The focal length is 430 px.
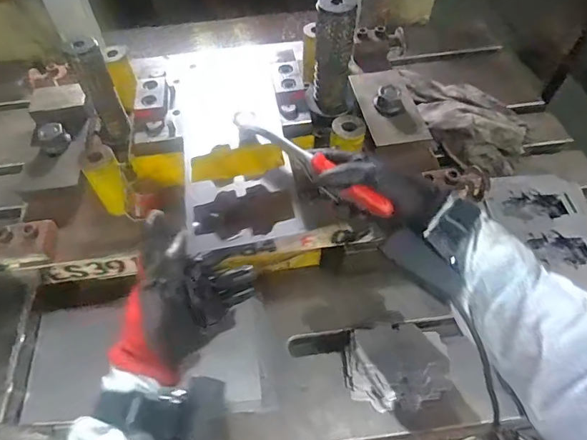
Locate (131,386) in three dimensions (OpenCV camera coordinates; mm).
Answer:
(-126, 128, 336)

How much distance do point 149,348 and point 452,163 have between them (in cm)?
60.8

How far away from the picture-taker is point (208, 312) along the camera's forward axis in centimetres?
42.1

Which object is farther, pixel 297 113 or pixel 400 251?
pixel 297 113

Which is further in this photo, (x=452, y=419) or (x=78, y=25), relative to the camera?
(x=78, y=25)

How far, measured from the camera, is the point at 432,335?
584mm

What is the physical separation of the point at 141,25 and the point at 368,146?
106.8cm

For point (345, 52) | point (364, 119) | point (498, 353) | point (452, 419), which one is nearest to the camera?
point (498, 353)

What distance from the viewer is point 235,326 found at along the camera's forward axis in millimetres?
538

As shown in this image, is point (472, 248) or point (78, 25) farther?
point (78, 25)

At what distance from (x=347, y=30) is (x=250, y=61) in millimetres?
165

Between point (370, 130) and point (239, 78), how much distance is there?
0.649 feet

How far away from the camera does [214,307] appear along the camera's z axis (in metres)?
0.422

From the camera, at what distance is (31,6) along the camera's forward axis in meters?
0.803

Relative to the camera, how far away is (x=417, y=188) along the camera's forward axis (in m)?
0.383

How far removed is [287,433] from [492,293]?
317mm

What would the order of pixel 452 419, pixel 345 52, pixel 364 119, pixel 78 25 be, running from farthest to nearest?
pixel 78 25, pixel 364 119, pixel 452 419, pixel 345 52

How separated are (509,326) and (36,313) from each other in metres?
0.495

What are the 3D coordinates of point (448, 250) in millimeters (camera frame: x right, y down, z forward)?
(128, 23, 367)

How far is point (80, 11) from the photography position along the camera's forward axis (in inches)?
40.43

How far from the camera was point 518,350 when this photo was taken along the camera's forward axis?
1.155ft

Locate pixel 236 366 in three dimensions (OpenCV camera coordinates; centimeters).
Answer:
(-6.9, 17.0, 52.0)

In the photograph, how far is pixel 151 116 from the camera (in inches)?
20.57
